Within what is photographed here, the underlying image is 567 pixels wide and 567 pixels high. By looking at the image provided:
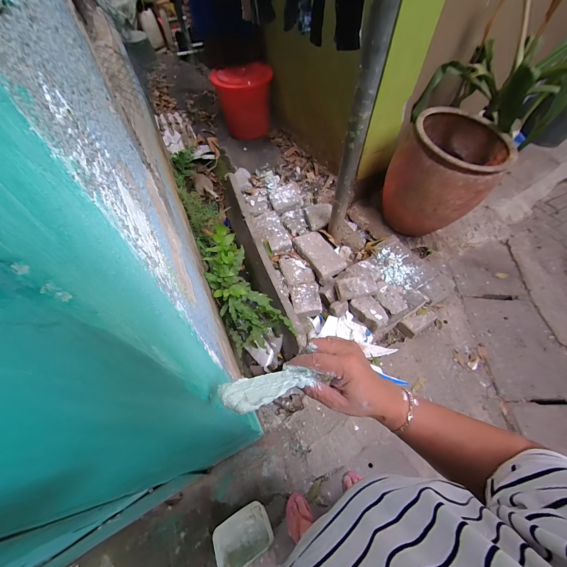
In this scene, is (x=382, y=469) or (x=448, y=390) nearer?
(x=382, y=469)

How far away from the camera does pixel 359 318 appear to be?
1.43 m

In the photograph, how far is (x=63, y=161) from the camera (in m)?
0.13

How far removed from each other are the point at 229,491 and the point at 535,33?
3063mm

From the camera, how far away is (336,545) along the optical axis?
0.25 meters

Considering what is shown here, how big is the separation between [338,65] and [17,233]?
1916 mm

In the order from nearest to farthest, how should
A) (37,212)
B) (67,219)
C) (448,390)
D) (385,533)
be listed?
(37,212), (67,219), (385,533), (448,390)

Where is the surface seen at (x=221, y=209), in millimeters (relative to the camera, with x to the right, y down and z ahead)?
(-553, -662, 2279)

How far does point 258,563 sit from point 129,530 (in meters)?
0.55

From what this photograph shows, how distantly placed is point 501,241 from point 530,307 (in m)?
0.63

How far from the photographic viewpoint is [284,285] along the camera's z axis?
155.8 centimetres

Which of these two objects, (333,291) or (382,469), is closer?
(382,469)

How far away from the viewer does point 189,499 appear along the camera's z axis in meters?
1.10

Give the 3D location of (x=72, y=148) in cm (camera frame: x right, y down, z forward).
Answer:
(-12.7, -8.1, 15.4)

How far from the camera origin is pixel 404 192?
1629mm

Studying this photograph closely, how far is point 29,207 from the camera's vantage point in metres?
0.08

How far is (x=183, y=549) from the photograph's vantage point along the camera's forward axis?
102.2cm

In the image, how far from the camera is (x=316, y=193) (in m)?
2.09

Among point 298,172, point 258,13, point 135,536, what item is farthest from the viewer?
point 298,172

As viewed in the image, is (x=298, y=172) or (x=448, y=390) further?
(x=298, y=172)

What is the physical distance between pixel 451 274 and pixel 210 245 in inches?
70.15

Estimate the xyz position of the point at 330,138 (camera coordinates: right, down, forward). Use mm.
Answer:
(357, -1106, 1954)

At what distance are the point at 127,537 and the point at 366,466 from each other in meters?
1.03
